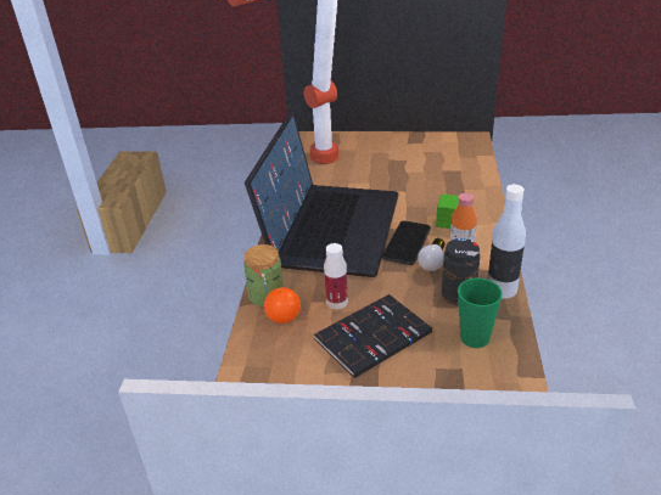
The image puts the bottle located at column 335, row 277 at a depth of 1.23 m.
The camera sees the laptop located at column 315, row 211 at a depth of 1.54 m.
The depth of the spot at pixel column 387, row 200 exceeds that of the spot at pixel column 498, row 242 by 0.35 m.
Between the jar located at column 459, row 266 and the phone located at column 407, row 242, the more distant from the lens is the phone.
